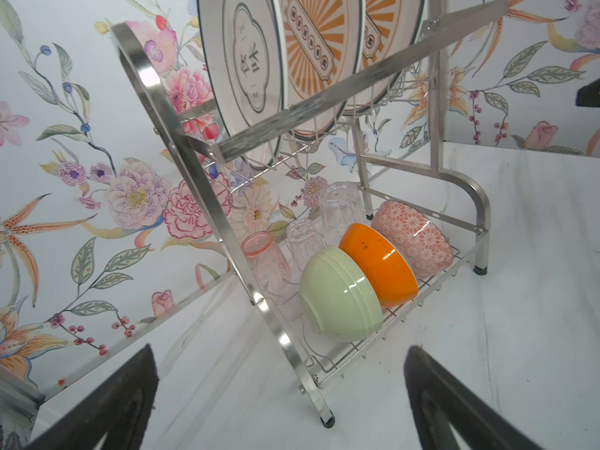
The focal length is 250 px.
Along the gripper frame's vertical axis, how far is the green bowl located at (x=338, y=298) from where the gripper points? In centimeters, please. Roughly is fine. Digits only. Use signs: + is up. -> -11
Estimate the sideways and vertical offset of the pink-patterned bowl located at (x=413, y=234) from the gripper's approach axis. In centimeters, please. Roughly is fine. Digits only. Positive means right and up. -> (+17, -7)
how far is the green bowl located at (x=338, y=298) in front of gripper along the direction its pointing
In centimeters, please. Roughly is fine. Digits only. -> 15
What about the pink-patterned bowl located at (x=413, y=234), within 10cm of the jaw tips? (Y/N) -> N.
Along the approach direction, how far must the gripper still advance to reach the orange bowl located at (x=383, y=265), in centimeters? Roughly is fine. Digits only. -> 18
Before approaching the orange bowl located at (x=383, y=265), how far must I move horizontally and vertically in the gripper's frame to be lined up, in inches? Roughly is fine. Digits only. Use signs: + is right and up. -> (+5, -4)
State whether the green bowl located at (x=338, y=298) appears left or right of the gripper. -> right
